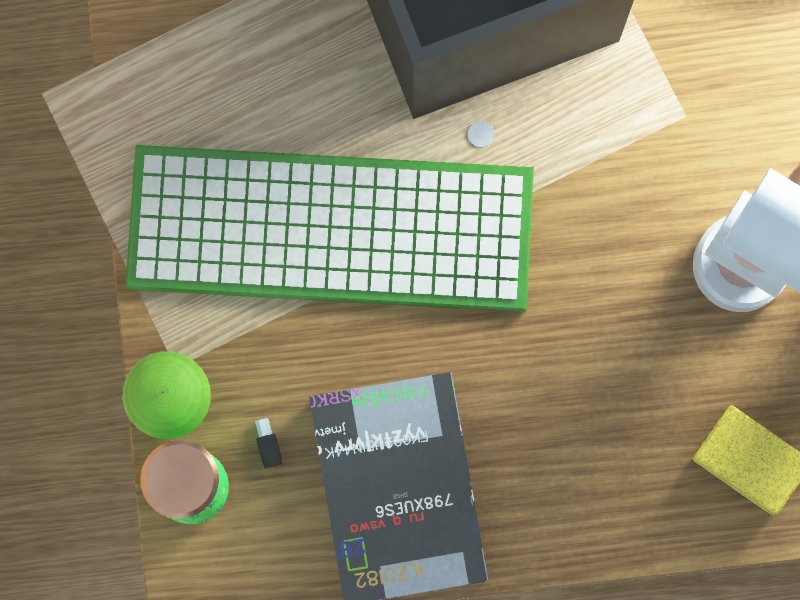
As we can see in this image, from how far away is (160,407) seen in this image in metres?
2.159

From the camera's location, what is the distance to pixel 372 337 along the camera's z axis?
2.236m

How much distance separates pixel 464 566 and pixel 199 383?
280 mm

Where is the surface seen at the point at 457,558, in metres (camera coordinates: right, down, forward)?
(0.050, 0.225, 2.176)

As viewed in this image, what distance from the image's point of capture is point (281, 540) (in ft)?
7.260

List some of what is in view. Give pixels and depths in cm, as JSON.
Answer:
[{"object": "can", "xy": [184, 482], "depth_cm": 209.8}, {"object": "sponge", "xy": [750, 460], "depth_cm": 218.6}]

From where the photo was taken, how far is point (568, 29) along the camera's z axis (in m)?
2.135

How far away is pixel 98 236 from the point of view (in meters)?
2.919

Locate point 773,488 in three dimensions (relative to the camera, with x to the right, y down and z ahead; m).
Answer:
(0.326, 0.164, 2.183)

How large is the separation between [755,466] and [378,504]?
331 mm

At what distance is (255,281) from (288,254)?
38 millimetres

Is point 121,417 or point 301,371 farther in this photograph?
point 121,417

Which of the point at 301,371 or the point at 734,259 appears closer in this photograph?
the point at 734,259

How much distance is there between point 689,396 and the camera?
2.228 metres

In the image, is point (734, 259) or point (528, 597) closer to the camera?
point (734, 259)

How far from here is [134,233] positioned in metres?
2.235

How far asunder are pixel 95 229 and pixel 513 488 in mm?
873

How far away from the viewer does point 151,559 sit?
2211mm
